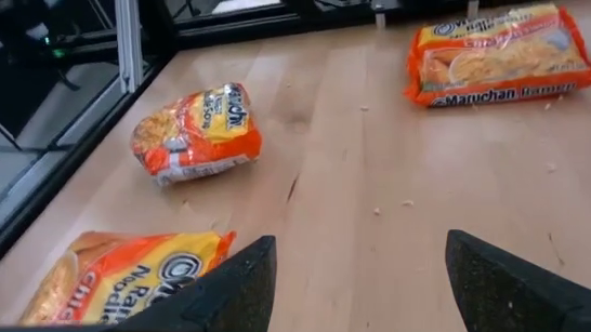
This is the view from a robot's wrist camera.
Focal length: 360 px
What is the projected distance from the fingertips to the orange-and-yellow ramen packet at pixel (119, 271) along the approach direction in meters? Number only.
0.063
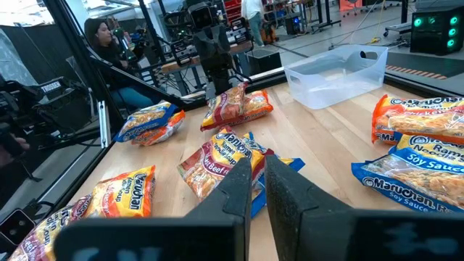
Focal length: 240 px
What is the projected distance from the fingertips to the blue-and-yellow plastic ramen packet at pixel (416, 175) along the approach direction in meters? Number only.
0.125
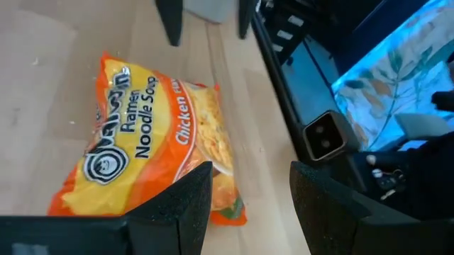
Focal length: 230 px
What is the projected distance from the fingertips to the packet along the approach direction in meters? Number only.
0.046
